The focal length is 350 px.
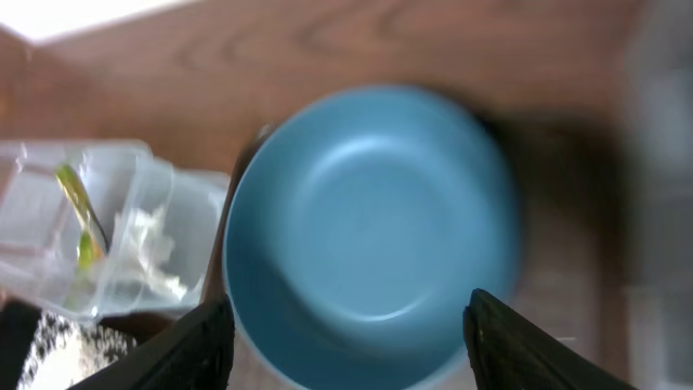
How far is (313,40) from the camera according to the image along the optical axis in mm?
365

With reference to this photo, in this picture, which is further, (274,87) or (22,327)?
(22,327)

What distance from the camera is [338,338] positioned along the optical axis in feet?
0.82

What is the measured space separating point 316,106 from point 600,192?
19.9 centimetres

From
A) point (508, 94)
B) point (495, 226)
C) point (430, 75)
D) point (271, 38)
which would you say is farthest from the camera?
point (271, 38)

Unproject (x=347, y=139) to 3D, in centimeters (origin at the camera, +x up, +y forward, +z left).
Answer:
(4.4, 28.7, -0.3)

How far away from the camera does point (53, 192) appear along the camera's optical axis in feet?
1.49

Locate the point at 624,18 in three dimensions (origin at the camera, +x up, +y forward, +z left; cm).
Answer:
(11.8, 23.6, -19.1)

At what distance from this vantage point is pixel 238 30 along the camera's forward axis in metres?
0.43

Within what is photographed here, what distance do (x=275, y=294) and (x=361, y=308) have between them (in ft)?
0.22

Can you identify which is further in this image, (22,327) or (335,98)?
(22,327)

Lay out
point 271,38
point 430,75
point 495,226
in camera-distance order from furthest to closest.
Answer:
1. point 271,38
2. point 430,75
3. point 495,226

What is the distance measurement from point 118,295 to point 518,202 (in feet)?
1.01

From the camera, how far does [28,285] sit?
11.88 inches

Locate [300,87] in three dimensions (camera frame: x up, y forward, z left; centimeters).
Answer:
(10.8, 35.5, 4.3)

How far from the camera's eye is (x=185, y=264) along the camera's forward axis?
34.2 centimetres

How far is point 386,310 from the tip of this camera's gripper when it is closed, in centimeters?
16.4

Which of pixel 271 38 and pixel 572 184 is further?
pixel 271 38

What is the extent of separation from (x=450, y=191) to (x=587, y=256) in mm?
88

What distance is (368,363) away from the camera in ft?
0.75

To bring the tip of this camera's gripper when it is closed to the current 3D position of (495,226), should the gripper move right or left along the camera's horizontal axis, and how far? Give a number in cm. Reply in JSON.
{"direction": "right", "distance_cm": 9.2}

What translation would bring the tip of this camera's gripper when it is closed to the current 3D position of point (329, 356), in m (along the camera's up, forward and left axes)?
(-0.075, 0.141, 0.009)

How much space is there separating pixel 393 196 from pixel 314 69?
0.544 feet

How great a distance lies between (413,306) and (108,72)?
0.59 metres

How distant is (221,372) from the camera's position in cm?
9.1

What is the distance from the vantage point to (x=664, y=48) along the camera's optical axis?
0.22m

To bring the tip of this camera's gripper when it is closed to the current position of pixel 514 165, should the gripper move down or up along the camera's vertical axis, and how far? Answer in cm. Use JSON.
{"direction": "up", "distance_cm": 5.4}
